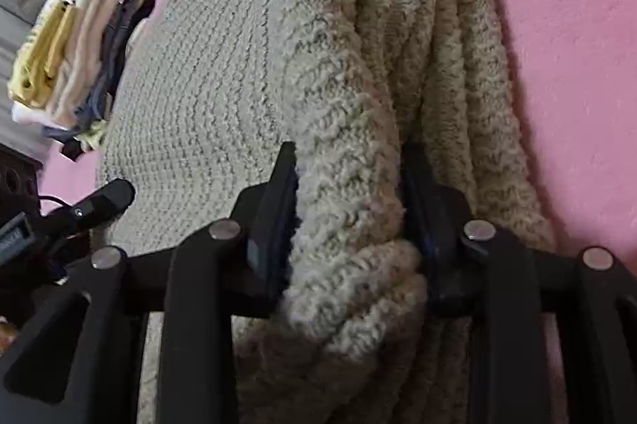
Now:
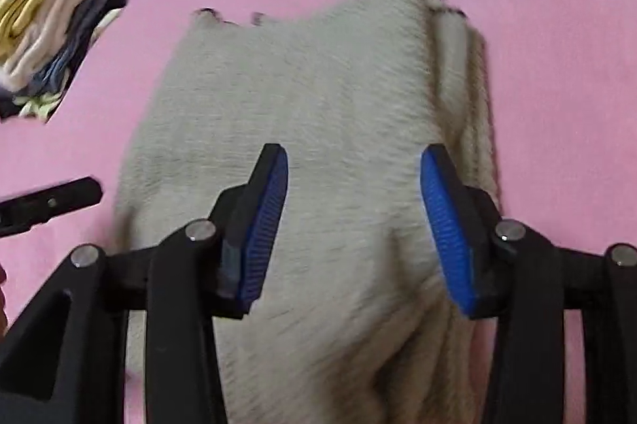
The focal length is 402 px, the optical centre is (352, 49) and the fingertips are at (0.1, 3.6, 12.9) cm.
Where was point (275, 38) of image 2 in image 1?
out of view
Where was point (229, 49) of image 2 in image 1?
[184, 16]
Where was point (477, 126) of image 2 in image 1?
[470, 24]
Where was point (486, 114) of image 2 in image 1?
[491, 1]
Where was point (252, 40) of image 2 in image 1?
out of view
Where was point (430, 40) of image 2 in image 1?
out of view
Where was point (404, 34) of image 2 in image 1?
out of view
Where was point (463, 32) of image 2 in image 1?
out of view
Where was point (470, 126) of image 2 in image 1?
[456, 27]
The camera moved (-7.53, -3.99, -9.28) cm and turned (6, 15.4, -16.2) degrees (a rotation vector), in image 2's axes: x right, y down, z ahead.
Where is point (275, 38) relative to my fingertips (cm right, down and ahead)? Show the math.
Match in image 1: out of view, so can't triangulate
Estimated depth ~ 31.6 cm
Right of the camera = (x - centre x) * depth / focal length = (275 - 352) * 31.6 / 402 = -6.1 cm
Down from the camera = (y - centre y) * depth / focal length = (38 - 49) * 31.6 / 402 = -0.9 cm
Offset = (right, down, depth) - fingertips = (-6.1, -0.9, 31.6) - (0.1, 3.6, 12.9) = (-6.2, -4.5, 18.7) cm
Between the fingers? no
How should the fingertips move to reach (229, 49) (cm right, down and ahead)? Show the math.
Match in image 1: (184, 16)
Lens distortion: small
With the camera's turn undone = (184, 16) rotated by (-6, -15.4, 16.2) degrees = (55, -13)
Parallax in x = 55 - 229 = -174 px
Pixels from centre = 55 - 352 = -297 px
Depth = (focal length * move right - pixels from centre * move ahead) / parallax = (402 * (-7.53) - (-297) * (-9.28)) / (-174) = (-3027.06 - 2756.16) / (-174) = -5783.22 / (-174) = 33.2 cm
Right of the camera ~ -10.5 cm
Down from the camera ~ 0.1 cm
Offset = (right, down, depth) - fingertips = (-10.5, 0.1, 33.2) - (0.1, 3.6, 12.9) = (-10.6, -3.5, 20.3) cm
Between the fingers? no
